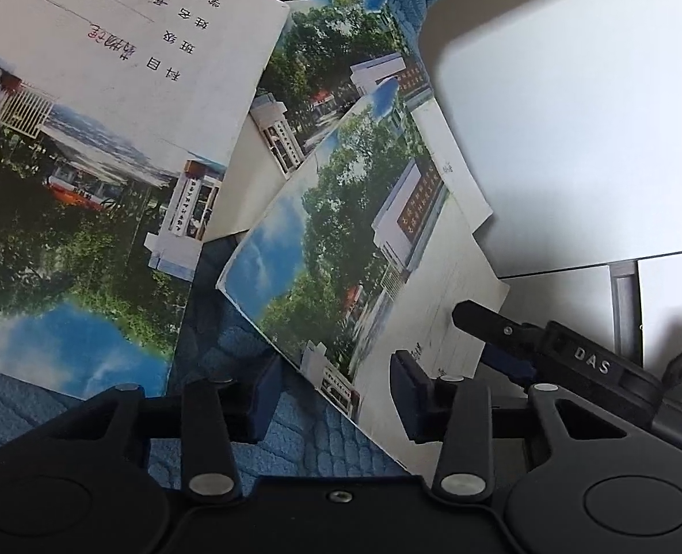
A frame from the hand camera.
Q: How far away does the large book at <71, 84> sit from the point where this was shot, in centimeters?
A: 12.0 centimeters
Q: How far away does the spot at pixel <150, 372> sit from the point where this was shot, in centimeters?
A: 13.5 centimeters
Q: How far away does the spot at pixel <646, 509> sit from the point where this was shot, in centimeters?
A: 4.6 centimeters
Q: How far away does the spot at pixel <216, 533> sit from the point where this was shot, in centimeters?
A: 5.1 centimeters
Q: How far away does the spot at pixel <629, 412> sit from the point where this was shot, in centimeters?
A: 17.4 centimeters
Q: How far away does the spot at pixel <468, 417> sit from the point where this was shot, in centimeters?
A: 8.2 centimeters
